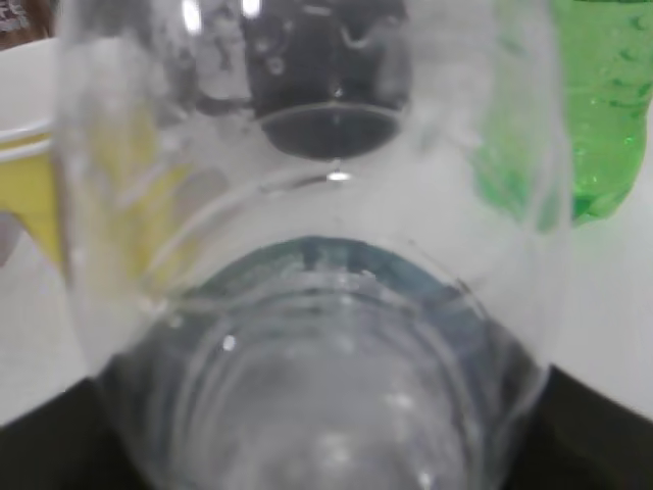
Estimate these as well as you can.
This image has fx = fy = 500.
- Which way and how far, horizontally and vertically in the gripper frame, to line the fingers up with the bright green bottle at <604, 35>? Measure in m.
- Move the gripper 0.082 m right and 0.063 m up.
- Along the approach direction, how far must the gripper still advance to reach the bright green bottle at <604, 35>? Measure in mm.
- Estimated 53 mm.
